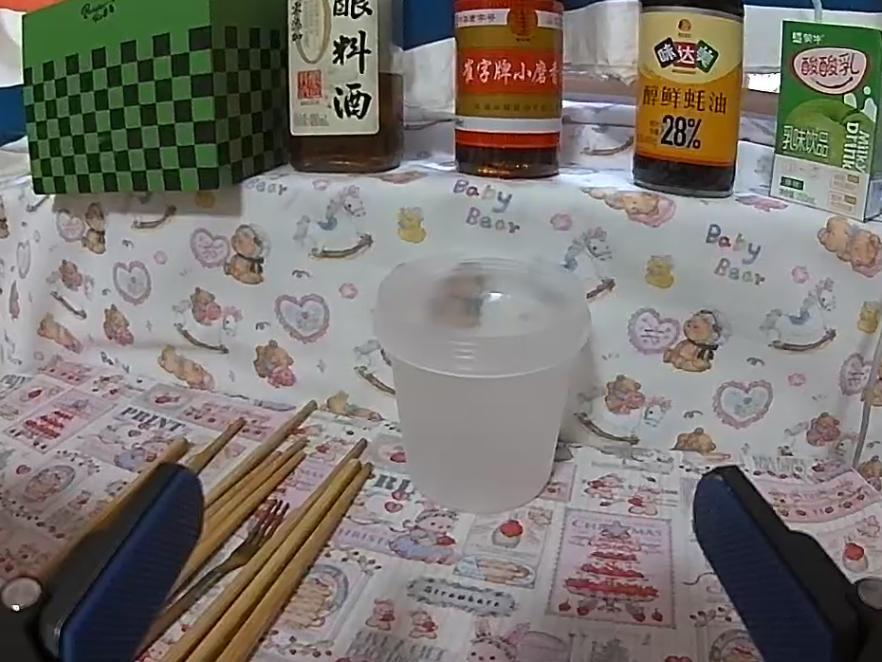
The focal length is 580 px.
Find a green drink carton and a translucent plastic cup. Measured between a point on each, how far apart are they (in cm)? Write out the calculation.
Green drink carton: at (836, 68), depth: about 24.8 cm
Translucent plastic cup: at (483, 341), depth: about 22.0 cm
Offset in the image plane: about 24.4 cm
Depth offset = 24.8 - 22.0 = 2.8 cm
Straight-line distance = sqrt(offset in the image plane^2 + depth offset^2) = sqrt(24.4^2 + 2.8^2) = 24.6 cm
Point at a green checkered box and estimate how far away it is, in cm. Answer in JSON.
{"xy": [151, 81], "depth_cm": 28.2}
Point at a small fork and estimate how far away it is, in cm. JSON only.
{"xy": [272, 513], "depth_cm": 25.7}
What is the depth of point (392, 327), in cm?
24.4
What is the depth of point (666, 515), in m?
0.263
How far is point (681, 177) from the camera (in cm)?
28.2
